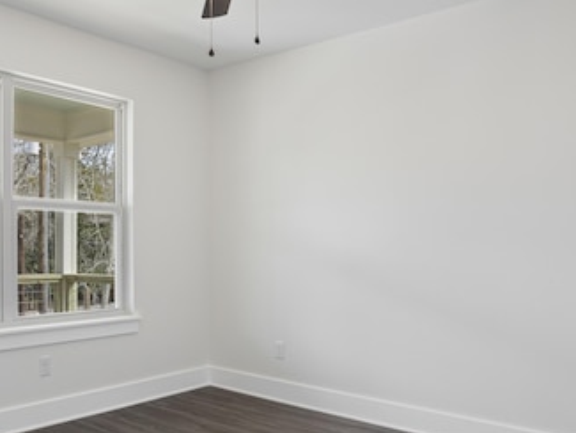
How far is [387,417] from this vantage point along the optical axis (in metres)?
3.79

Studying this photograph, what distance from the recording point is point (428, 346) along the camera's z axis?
12.1ft

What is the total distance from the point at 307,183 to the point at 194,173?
101 centimetres

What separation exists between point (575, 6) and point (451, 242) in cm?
138

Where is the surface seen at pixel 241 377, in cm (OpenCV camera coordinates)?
(-37, 128, 449)

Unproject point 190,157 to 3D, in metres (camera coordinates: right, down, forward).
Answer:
(-0.81, -0.48, 4.66)

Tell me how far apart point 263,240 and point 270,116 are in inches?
37.5

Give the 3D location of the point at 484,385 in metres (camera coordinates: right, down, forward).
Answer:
(1.11, 0.99, 3.49)

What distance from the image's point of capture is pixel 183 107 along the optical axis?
15.2ft

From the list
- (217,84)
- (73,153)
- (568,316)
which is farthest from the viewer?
(217,84)

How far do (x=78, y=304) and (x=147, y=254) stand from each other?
65 cm

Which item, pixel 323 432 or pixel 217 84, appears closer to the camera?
pixel 323 432

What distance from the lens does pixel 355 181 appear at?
406 cm

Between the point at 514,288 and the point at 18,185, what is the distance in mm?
3035

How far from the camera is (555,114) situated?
3.39m

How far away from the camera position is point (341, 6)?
360 cm

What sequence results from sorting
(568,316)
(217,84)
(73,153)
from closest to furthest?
(568,316)
(73,153)
(217,84)

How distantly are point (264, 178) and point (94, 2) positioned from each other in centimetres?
178

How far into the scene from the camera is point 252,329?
4.48m

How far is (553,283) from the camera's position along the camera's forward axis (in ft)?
10.9

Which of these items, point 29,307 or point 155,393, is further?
point 155,393

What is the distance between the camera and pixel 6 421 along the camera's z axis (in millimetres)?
3192
